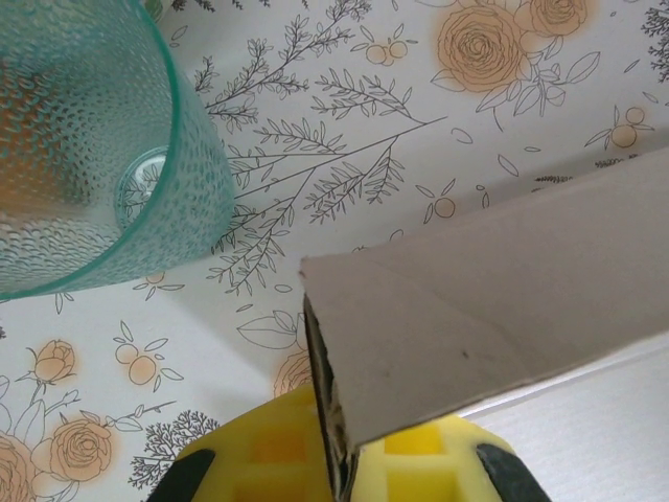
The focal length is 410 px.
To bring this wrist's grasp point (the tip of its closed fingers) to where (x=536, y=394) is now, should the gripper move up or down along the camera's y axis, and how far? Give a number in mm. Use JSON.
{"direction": "down", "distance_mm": 26}

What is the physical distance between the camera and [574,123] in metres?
0.19

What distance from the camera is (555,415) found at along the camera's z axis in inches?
6.71

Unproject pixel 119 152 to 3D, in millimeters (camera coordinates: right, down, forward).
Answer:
(-92, -42, 170)

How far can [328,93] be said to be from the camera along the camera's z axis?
186mm

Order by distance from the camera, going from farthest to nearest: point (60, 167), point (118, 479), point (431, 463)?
point (118, 479) > point (60, 167) > point (431, 463)

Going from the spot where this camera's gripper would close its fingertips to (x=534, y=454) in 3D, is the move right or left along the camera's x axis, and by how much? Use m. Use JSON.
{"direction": "right", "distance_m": 0.081}

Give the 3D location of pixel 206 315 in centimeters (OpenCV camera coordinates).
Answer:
(-5.8, 2.8, 17.9)

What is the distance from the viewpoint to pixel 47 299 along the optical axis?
180mm

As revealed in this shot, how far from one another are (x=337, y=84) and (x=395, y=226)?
0.07 meters

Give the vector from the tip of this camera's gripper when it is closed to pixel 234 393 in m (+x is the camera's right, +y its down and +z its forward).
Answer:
(-0.047, 0.028, 0.084)

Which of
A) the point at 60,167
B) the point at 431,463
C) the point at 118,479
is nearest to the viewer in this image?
the point at 431,463

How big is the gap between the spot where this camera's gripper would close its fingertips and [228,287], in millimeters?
102

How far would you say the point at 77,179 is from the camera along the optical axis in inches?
6.24

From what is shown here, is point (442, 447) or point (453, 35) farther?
point (453, 35)

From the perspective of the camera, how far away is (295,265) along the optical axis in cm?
18.1

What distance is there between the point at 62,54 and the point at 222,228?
0.242ft

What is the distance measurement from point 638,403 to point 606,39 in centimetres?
16.4

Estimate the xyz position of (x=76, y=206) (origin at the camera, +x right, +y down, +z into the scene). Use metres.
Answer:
(-0.102, -0.018, 0.158)

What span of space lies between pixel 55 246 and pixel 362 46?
151mm

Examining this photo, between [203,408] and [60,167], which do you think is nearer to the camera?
[60,167]

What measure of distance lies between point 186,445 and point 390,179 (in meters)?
0.15

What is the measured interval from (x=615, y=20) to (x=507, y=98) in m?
0.06

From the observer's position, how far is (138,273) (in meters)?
0.11

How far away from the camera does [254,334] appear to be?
179mm

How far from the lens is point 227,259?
0.18 m

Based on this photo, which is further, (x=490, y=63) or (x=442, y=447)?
(x=490, y=63)
